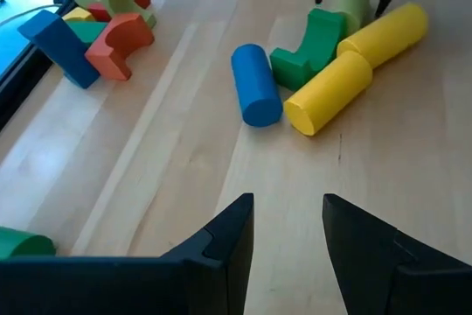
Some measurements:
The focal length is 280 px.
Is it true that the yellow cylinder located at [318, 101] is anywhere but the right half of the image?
No.
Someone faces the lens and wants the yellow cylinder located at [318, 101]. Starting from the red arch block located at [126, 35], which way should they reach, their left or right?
Left.
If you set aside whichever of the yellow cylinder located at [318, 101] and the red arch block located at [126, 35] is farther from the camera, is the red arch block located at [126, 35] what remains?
No.
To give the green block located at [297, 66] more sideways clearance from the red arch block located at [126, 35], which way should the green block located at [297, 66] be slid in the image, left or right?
Right.
